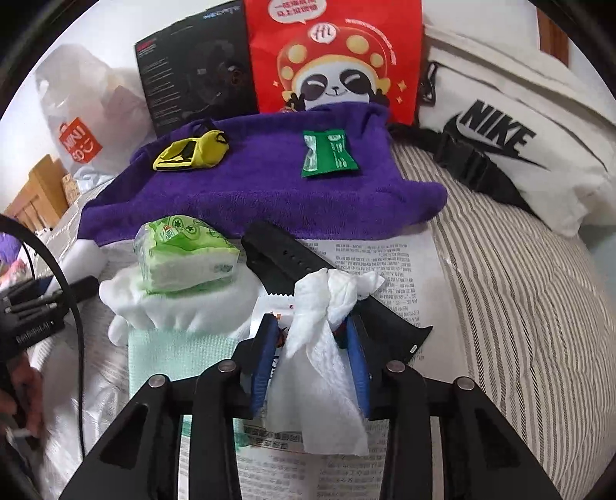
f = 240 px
### At which pixel can you see any towel, and how far away, in inches? Don't guess: give 'none' if it isn't shown.
x=262, y=192, 5.9 inches

### Find a black strap and give the pixel. Don't guess: give 'none' if it isn't shown.
x=308, y=265

### Where in the image can you see the tissue pack? Don't guess: give 'none' if it isn't shown.
x=185, y=258

### At which pixel can you see a crumpled white tissue, and how far away, in inches? Don't guess: give 'none' if it isn't shown.
x=327, y=339, 4.1 inches

